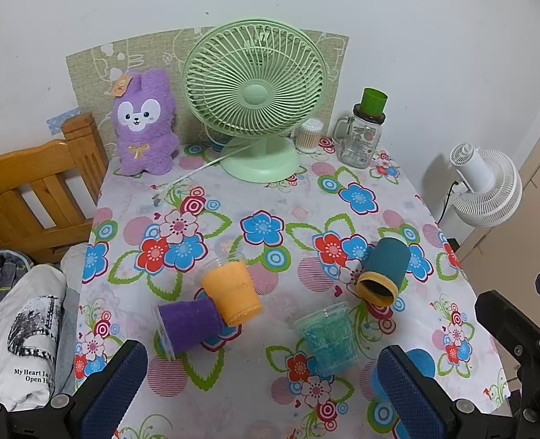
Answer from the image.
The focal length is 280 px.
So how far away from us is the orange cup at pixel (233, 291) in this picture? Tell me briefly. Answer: I'd estimate 338 millimetres.
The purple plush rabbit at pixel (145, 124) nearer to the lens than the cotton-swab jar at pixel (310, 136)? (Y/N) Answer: Y
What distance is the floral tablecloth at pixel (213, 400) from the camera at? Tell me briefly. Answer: Maybe 290 millimetres.
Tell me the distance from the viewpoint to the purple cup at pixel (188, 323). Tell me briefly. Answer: The purple cup at pixel (188, 323) sits about 301 millimetres away.
